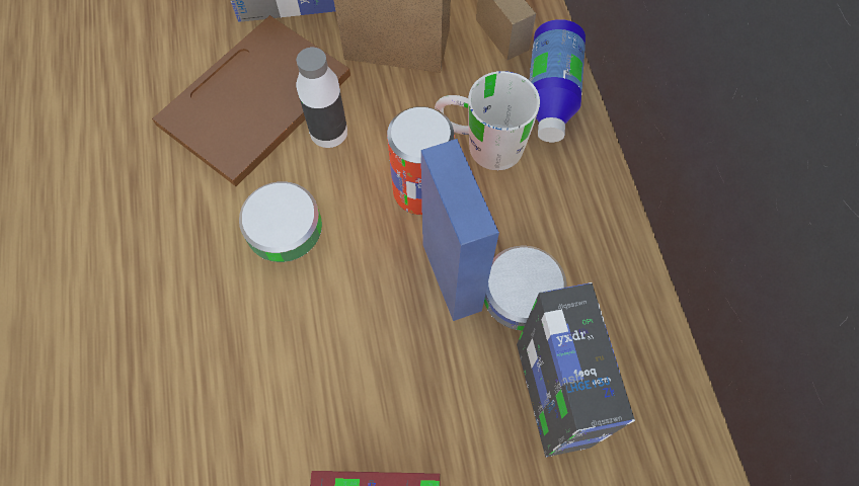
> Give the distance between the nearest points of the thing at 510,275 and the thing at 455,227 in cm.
0.5 cm
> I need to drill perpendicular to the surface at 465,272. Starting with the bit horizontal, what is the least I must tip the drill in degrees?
0 deg
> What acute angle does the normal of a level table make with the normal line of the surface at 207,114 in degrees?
0 deg
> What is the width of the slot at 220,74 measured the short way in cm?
1.7 cm
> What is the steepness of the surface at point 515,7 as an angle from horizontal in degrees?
0 deg
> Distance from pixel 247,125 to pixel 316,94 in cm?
12.9 cm
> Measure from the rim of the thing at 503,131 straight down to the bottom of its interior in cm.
9.0 cm
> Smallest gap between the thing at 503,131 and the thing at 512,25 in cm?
9.0 cm
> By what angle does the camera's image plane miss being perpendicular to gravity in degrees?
24 deg
